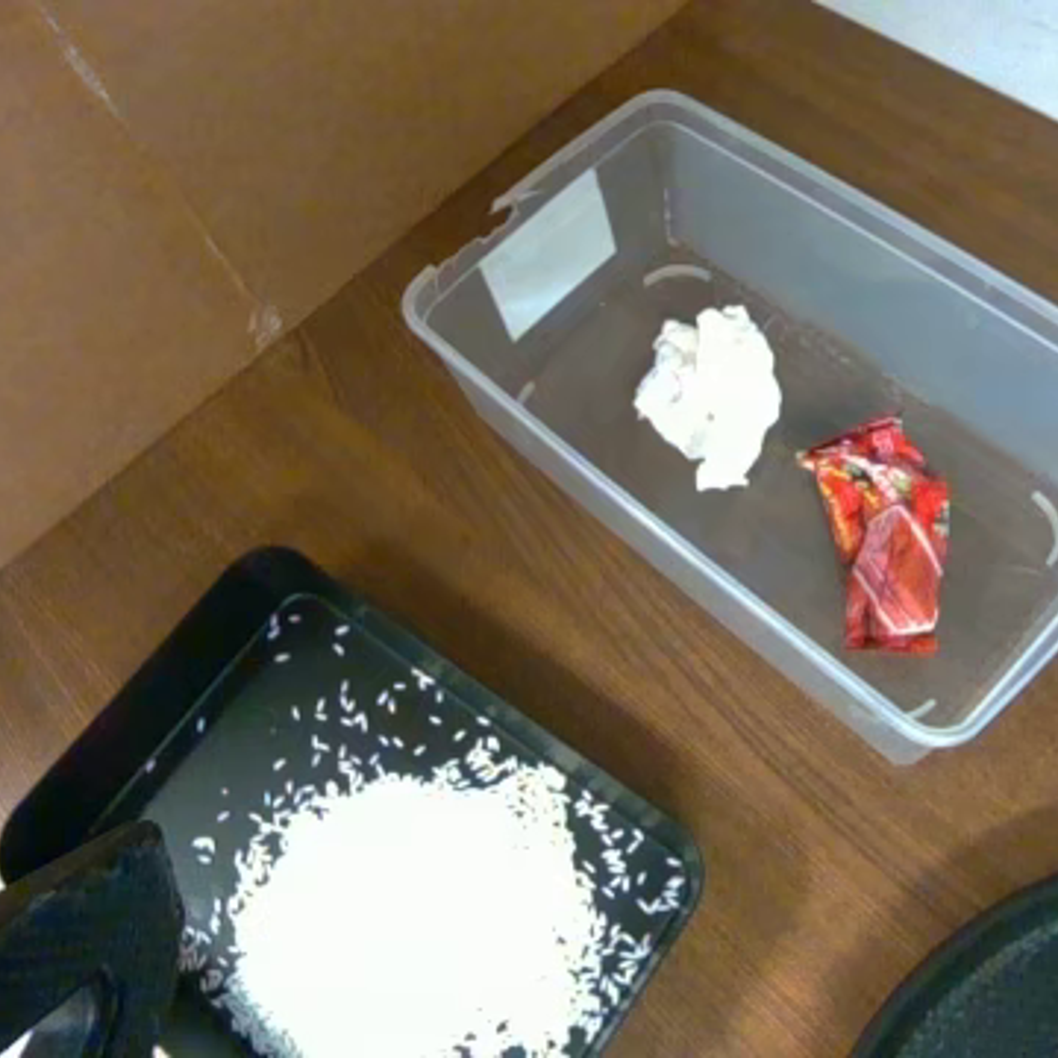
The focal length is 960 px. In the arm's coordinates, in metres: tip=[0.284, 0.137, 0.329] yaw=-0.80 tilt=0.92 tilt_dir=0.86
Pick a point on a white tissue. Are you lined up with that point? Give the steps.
White tissue: at (709, 398)
Going straight down, the gripper lands at: (732, 973)
Offset right in the image ≈ -0.005 m
Offset up in the image ≈ 0.264 m
Image right, in the arm's axes = (cos(yaw), sin(yaw)) = (cos(-0.80), sin(-0.80)) = (0.697, -0.717)
Image up, in the arm's axes = (-sin(yaw), cos(yaw)) = (0.717, 0.697)
Move = offset right * image right + offset up * image up = -0.005 * (0.697, -0.717) + 0.264 * (0.717, 0.697) = (0.186, 0.188) m
New position = tip + move = (0.284, 0.137) + (0.186, 0.188) = (0.470, 0.325) m
Length of the move = sqrt(0.186^2 + 0.188^2) = 0.264 m
Lined up (within 0.02 m)? 0.264 >= 0.02, so no
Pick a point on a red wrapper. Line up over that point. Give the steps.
Red wrapper: at (877, 486)
Going straight down, the gripper lands at: (732, 973)
Offset right in the image ≈ 0.073 m
Offset up in the image ≈ 0.205 m
Image right, in the arm's axes = (cos(yaw), sin(yaw)) = (cos(-0.80), sin(-0.80)) = (0.697, -0.717)
Image up, in the arm's axes = (-sin(yaw), cos(yaw)) = (0.717, 0.697)
Move = offset right * image right + offset up * image up = 0.073 * (0.697, -0.717) + 0.205 * (0.717, 0.697) = (0.198, 0.091) m
New position = tip + move = (0.284, 0.137) + (0.198, 0.091) = (0.482, 0.228) m
Length of the move = sqrt(0.198^2 + 0.091^2) = 0.218 m
Lined up already (within 0.02 m)? 0.218 >= 0.02, so no
